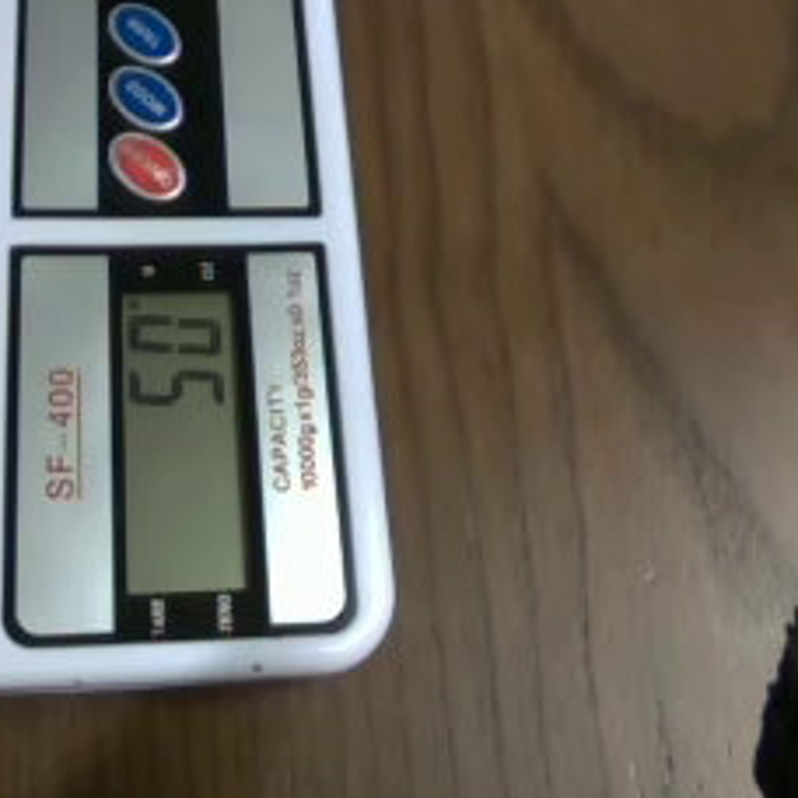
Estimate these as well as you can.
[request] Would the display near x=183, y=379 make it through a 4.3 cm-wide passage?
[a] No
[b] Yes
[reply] [b]
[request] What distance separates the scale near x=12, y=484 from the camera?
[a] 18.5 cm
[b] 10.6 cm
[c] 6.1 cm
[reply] [a]
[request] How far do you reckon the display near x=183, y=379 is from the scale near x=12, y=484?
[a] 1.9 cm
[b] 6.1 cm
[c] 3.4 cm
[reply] [c]
